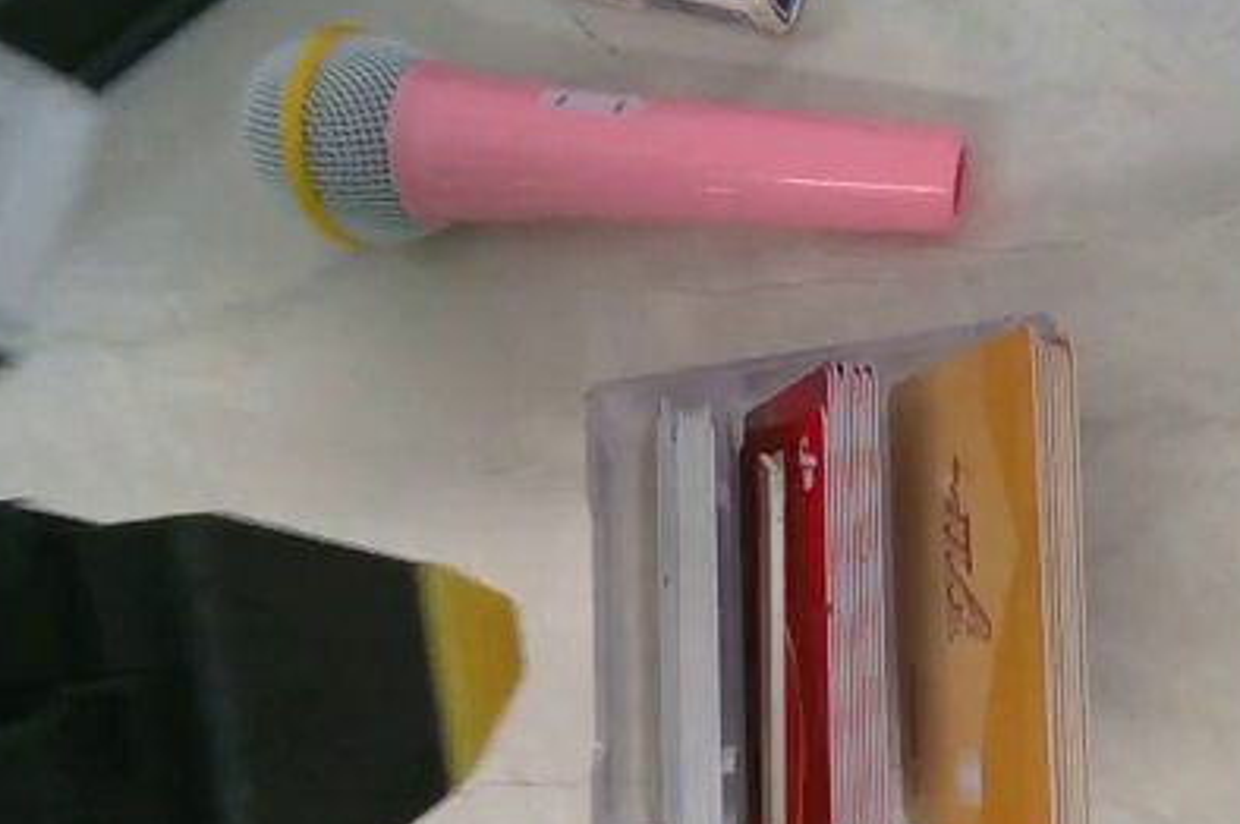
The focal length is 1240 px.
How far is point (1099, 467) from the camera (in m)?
0.264
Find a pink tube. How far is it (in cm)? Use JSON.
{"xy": [486, 146], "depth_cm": 28.2}
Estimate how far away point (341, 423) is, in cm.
33.9
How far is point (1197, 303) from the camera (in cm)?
25.8
